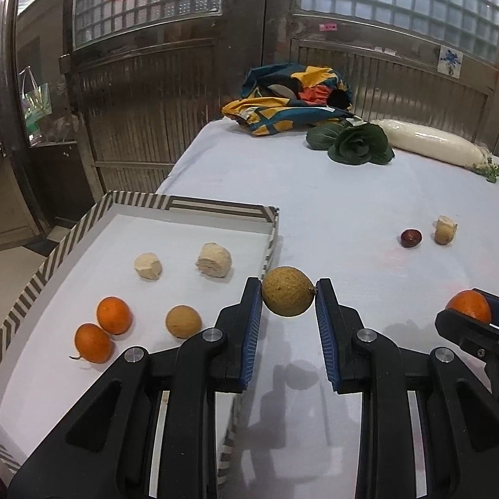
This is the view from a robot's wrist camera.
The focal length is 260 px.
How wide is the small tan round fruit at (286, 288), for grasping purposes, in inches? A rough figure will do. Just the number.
1
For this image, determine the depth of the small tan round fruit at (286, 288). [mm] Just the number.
112
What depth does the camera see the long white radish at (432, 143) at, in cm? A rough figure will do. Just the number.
49
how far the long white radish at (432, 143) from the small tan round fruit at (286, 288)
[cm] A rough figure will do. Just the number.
54
